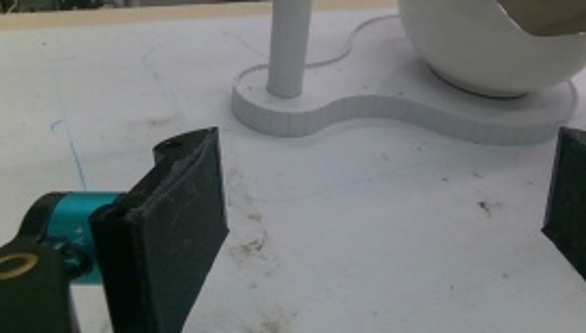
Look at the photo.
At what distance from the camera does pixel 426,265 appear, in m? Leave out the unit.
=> 0.19
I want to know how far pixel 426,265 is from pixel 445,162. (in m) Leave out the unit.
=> 0.08
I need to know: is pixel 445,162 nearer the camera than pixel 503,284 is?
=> nope
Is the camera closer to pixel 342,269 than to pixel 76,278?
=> nope
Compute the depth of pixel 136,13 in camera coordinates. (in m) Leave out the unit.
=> 0.36
